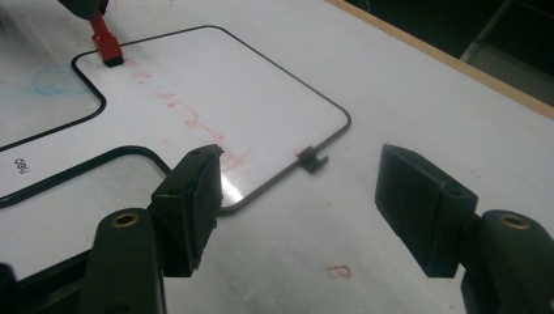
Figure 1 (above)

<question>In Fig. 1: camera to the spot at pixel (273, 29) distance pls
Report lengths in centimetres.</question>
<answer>around 35.8 cm</answer>
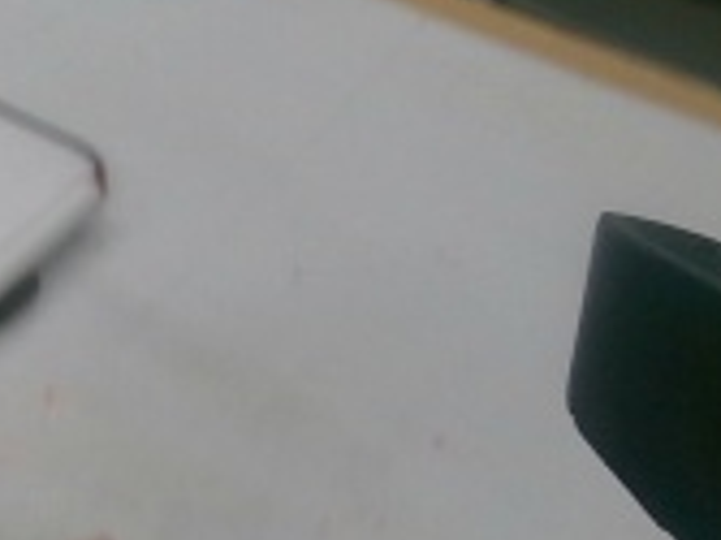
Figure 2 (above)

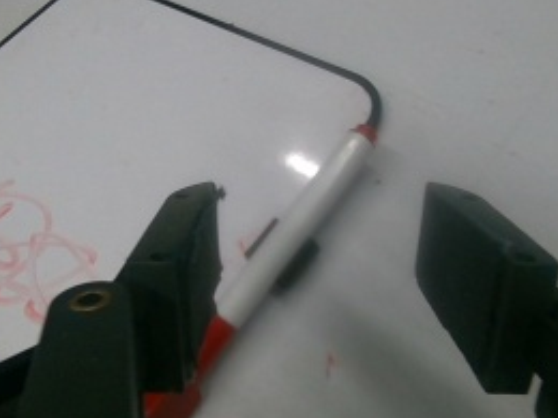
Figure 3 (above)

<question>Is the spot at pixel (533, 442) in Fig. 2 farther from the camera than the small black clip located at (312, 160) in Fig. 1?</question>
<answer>yep</answer>
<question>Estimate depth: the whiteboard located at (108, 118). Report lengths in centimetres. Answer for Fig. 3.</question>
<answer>around 20.1 cm</answer>
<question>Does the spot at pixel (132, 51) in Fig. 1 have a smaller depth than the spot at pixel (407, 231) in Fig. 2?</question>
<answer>yep</answer>
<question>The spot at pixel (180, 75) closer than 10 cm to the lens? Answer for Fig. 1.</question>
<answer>nope</answer>
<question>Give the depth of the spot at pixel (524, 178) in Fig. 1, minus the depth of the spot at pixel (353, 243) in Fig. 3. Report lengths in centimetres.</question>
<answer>10.3 cm</answer>
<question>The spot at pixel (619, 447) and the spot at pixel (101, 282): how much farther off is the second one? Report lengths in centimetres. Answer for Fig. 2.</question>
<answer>around 16.1 cm</answer>
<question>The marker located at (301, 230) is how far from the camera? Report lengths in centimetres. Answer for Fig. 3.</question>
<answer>around 15.2 cm</answer>
